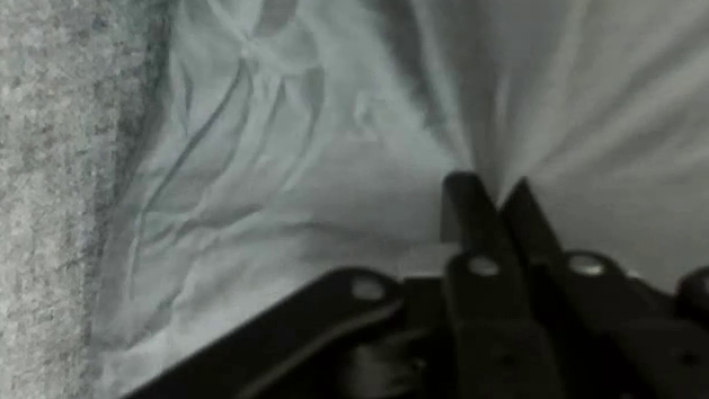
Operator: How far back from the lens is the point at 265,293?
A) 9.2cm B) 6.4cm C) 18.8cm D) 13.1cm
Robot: C
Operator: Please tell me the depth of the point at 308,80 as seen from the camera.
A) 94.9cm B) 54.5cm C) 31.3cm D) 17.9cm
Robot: D
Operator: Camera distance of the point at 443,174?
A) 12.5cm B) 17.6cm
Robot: B
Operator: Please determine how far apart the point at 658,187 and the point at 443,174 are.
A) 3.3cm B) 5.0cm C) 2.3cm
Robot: B
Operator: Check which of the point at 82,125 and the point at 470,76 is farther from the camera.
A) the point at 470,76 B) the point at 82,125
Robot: B
